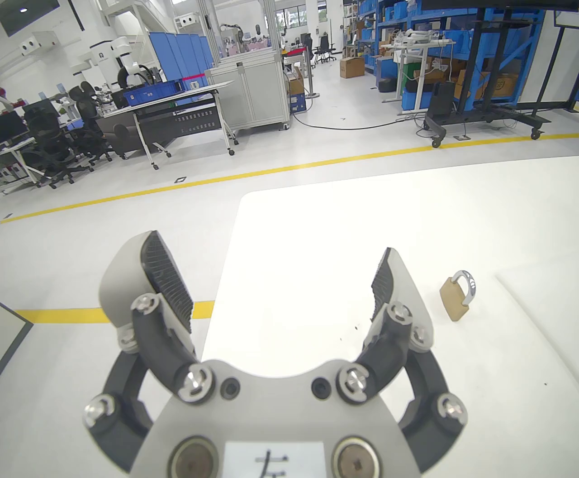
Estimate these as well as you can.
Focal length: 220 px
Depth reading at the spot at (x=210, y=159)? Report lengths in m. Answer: 2.63 m
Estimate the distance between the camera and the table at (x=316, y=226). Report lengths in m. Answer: 0.42 m
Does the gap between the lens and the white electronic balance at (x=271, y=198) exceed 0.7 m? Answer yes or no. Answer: no white electronic balance in this image
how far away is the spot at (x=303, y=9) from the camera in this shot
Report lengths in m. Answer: 5.30 m
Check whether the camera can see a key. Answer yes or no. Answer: no
